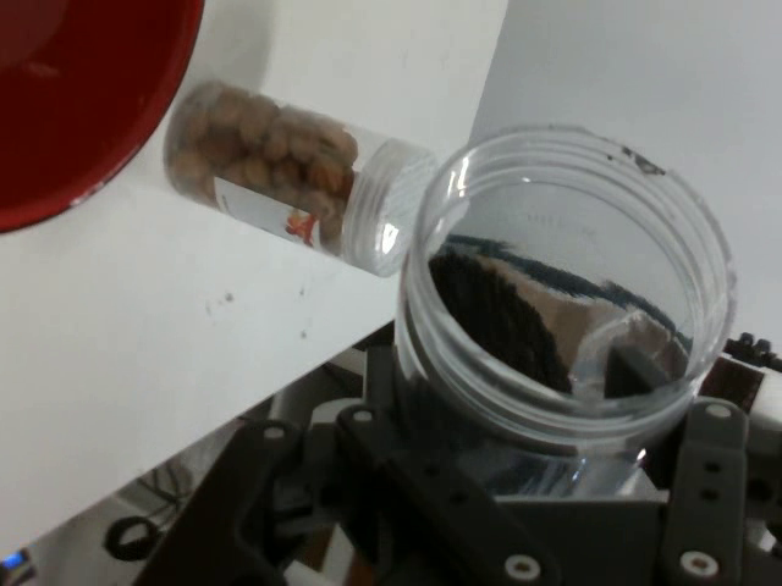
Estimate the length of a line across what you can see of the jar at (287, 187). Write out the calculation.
Physical span ≈ 6.0 cm
Endpoints: (272, 232), (314, 113)
Apparent span = sqrt((314 - 272)^2 + (232 - 113)^2) = 126 px
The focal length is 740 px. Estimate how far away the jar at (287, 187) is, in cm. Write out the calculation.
Depth = focal length * physical span / apparent span = 740 * 6.0 / 126 = 35.2 cm
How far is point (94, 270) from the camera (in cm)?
34.9
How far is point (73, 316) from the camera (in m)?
0.348
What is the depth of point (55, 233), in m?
0.319
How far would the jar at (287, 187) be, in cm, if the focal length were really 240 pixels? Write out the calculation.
Depth = focal length * physical span / apparent span = 240 * 6.0 / 126 = 11.4 cm
